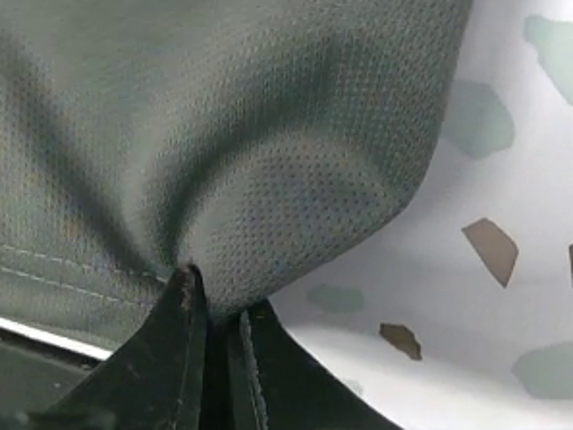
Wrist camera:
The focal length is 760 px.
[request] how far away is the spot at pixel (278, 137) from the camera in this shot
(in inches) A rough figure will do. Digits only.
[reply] 5
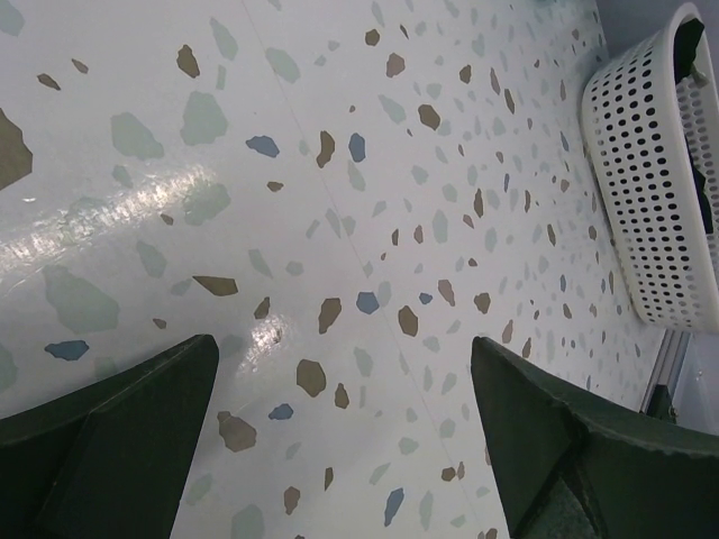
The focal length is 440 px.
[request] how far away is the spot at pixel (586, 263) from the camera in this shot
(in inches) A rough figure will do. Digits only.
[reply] 17
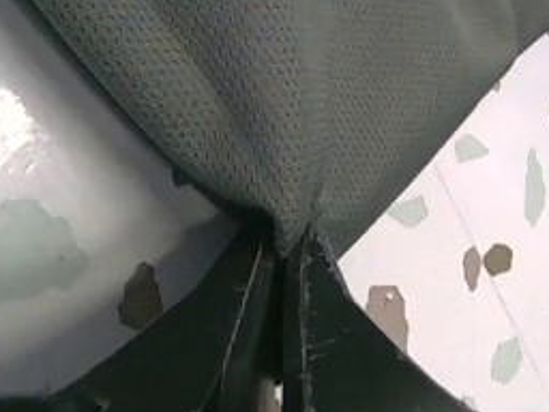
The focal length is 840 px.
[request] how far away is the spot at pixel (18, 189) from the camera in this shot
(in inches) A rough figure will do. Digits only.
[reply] 5
